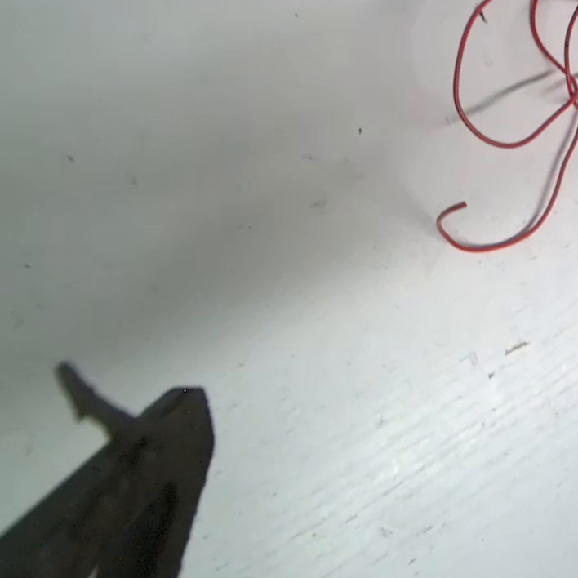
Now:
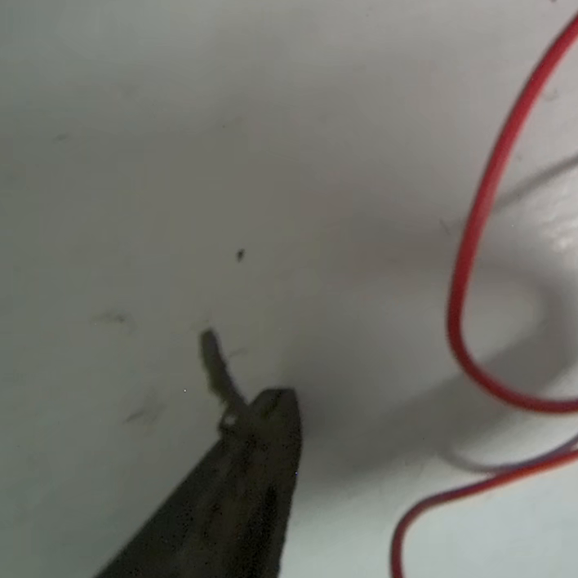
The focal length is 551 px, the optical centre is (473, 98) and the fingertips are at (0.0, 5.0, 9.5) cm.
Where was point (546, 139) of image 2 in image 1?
[490, 82]
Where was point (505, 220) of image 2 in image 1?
[476, 117]
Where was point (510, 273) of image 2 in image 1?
[480, 142]
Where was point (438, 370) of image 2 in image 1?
[450, 189]
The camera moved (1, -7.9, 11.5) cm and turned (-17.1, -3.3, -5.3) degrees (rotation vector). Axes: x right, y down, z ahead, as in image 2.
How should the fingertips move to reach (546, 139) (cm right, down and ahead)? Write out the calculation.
Same point in image 1: (490, 82)
Lens distortion: small
Corrected for the turn = (490, 82) rotated by (17.1, 3.3, 5.3) degrees = (533, -86)
Parallax in y = -86 - 139 = -225 px
Pixels from centre = -86 - 98 = -184 px
Depth = (focal length * move down - pixels from centre * move ahead) / parallax = (551 * (-7.9) - (-184) * 11.5) / (-225) = (-4352.9 - (-2116)) / (-225) = -2236.9 / (-225) = 9.9 cm
Right of the camera = (x - centre x) * depth / focal length = (546 - 473) * 9.9 / 551 = 1.3 cm
Down from the camera = (y - centre y) * depth / focal length = (139 - 98) * 9.9 / 551 = 0.7 cm
From the fingertips = (right, down, depth) - fingertips = (1.3, 0.7, 9.9) - (0.0, 5.0, 9.5) = (1.3, -4.3, 0.4) cm
Is that point where the fingertips would close? no
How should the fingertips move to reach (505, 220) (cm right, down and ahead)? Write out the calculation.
Same point in image 1: (476, 117)
Lens distortion: small
Corrected for the turn = (476, 117) rotated by (17.1, 3.3, 5.3) degrees = (515, -49)
Parallax in y = -49 - 220 = -269 px
Pixels from centre = -49 - 98 = -147 px
Depth = (focal length * move down - pixels from centre * move ahead) / parallax = (551 * (-7.9) - (-147) * 11.5) / (-269) = (-4352.9 - (-1690.5)) / (-269) = -2662.4 / (-269) = 9.9 cm
Right of the camera: about 0.6 cm
Down from the camera: about 2.0 cm
From the fingertips = (right, down, depth) - fingertips = (0.6, 2.0, 9.9) - (0.0, 5.0, 9.5) = (0.6, -3.0, 0.4) cm
Is that point where the fingertips would close? no
